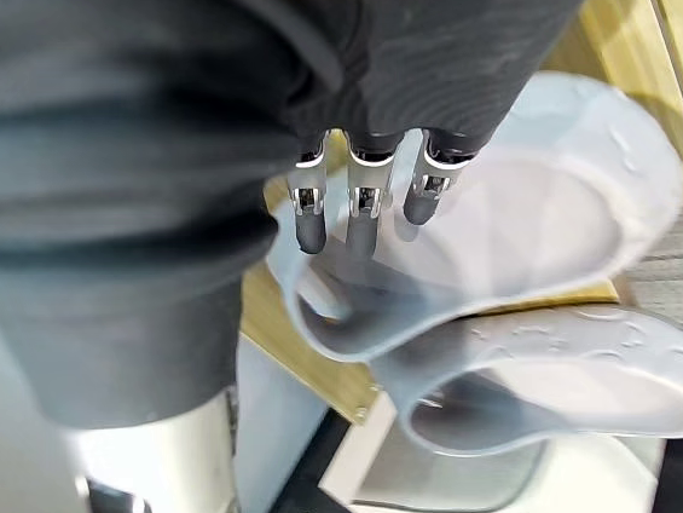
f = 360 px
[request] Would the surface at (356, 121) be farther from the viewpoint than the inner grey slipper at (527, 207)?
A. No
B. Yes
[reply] A
